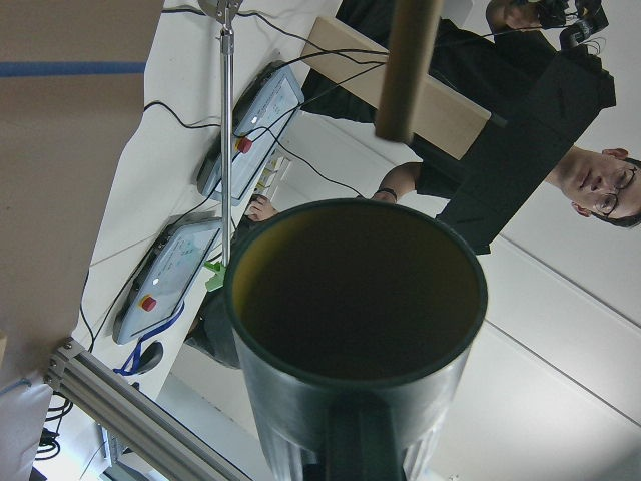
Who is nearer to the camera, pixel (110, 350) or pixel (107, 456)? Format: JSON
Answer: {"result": "pixel (110, 350)"}
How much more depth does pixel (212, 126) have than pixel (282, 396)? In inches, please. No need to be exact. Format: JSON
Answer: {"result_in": 27}
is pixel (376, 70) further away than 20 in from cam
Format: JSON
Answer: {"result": true}
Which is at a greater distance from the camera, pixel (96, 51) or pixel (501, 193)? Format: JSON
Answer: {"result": "pixel (501, 193)"}
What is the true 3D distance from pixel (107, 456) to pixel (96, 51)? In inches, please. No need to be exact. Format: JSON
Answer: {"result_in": 59}
